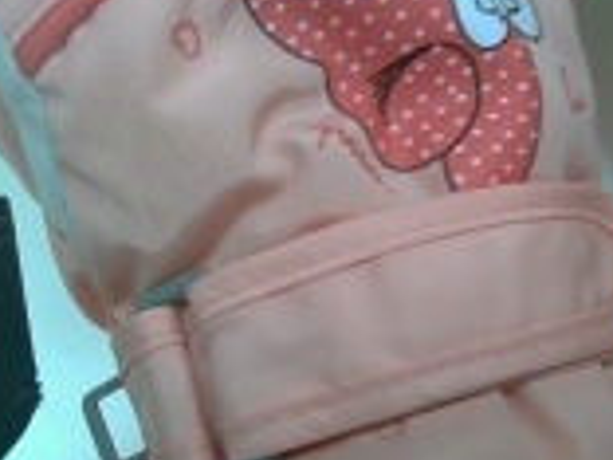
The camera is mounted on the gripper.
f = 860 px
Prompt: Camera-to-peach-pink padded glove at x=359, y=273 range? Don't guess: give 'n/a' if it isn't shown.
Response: 3.7 inches from the camera.

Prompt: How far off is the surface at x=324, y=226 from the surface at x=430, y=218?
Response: About 0.5 inches, straight-line.

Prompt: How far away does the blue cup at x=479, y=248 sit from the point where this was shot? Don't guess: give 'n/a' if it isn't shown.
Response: n/a

